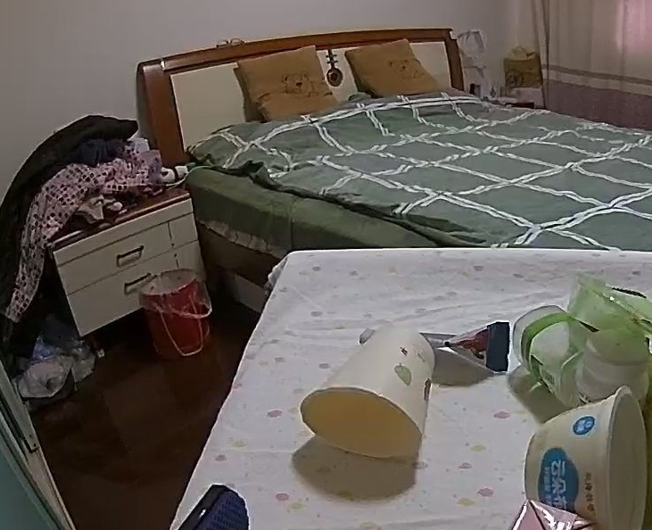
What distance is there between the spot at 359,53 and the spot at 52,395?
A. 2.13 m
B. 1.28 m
A. 2.13 m
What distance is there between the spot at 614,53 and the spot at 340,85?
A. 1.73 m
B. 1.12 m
A. 1.73 m
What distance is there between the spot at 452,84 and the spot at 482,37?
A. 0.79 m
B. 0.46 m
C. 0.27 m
B. 0.46 m
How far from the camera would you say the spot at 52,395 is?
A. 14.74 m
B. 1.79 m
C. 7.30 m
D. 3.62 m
B. 1.79 m
